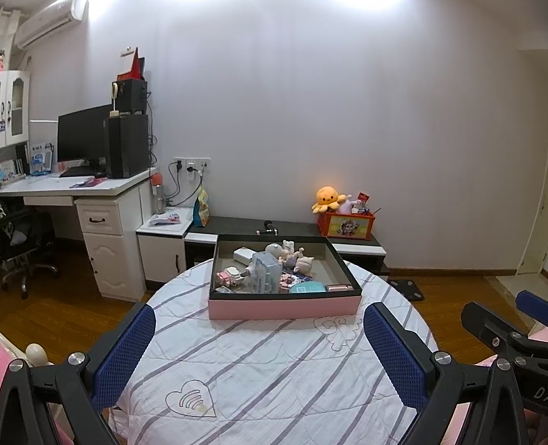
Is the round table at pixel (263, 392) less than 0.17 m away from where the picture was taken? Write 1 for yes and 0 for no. 0
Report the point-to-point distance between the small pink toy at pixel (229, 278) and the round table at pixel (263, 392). 0.26 m
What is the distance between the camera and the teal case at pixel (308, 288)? 0.47 m
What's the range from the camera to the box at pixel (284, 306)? 0.42 m
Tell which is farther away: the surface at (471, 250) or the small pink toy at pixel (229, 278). the surface at (471, 250)
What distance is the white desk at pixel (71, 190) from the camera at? 1.03 m
